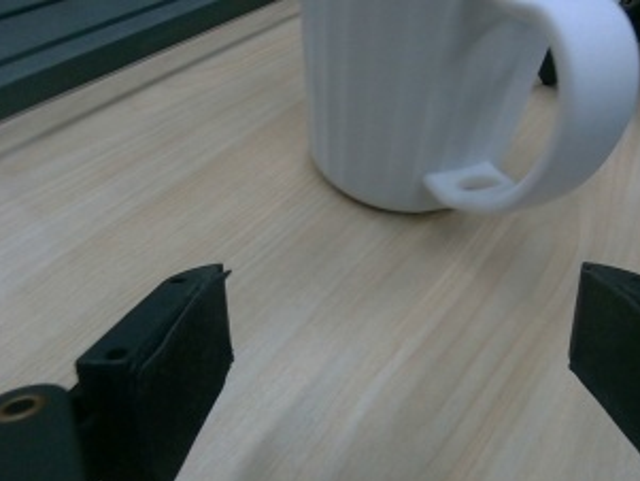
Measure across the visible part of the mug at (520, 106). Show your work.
Physical size ≈ 10.6 cm
Edge pixels: (309, 106), (634, 106)
Apparent size = 634 - 309 = 325 px
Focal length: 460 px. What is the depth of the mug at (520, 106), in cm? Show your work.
Distance = focal length × physical size / apparent size = 460 × 10.6 / 325 = 15.0 cm
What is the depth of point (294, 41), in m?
0.26
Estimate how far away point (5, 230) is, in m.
0.16
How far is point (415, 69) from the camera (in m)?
0.14
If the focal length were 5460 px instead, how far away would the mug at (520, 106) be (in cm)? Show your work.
Distance = focal length × physical size / apparent size = 5460 × 10.6 / 325 = 178.1 cm
